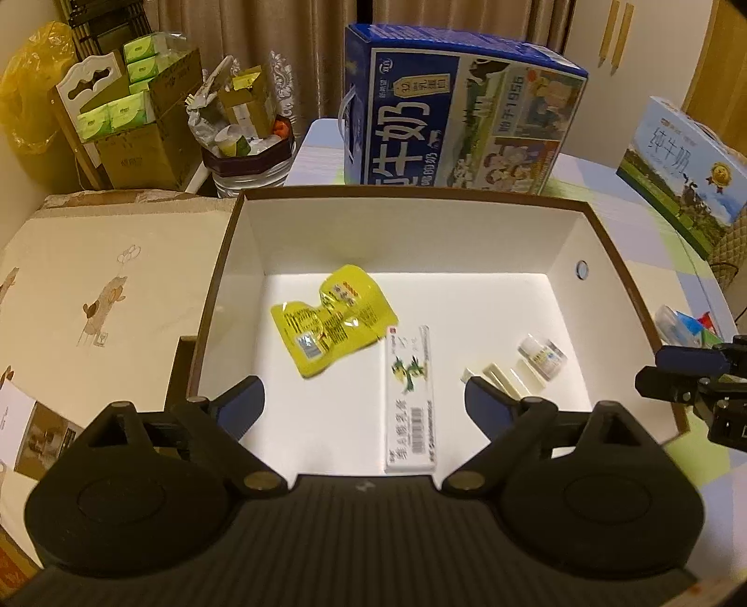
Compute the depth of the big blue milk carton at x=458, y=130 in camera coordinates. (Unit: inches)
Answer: About 13.8 in.
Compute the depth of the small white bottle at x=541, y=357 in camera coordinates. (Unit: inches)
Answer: About 12.1 in.
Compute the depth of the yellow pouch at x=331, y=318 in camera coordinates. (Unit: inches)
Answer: About 12.8 in.
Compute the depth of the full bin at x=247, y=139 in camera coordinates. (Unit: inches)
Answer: About 36.8 in.
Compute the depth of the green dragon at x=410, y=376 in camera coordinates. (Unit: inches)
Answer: About 11.3 in.
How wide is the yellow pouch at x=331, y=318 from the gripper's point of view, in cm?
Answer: About 6.7 cm.
